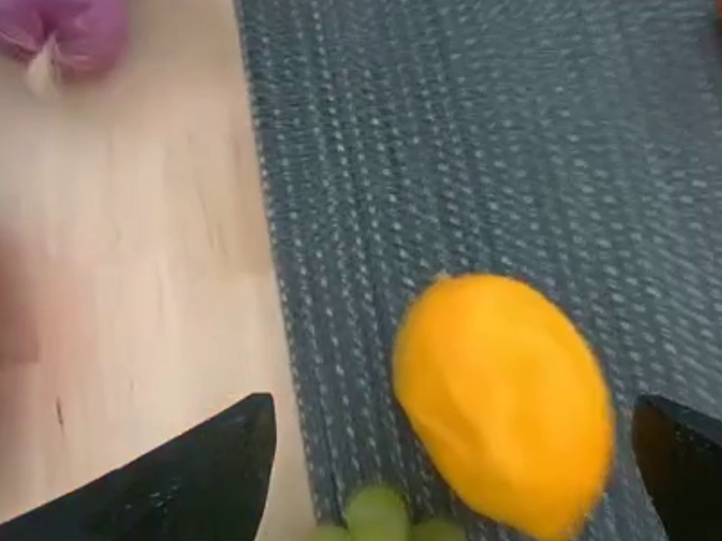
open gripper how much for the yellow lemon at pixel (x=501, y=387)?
~2.0 in
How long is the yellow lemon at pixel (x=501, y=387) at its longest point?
~3.0 in
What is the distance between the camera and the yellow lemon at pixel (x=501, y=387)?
~5.8 in
